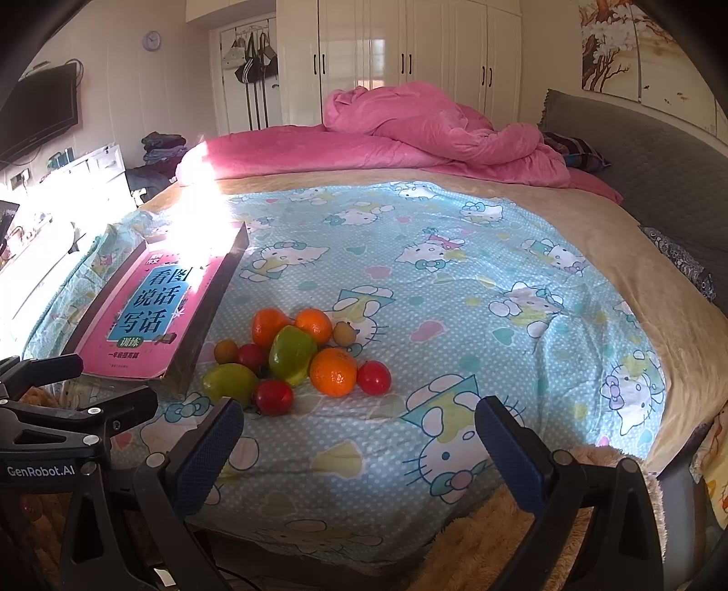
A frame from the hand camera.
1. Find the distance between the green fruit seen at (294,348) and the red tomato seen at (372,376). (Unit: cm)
6.9 cm
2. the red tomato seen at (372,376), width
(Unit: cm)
Just about 2.7 cm.
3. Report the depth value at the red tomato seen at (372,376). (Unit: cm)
21.8 cm, roughly.
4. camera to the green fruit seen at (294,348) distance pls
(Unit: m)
Looks like 0.228 m.
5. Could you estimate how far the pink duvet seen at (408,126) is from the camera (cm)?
Roughly 67.4 cm from the viewpoint.
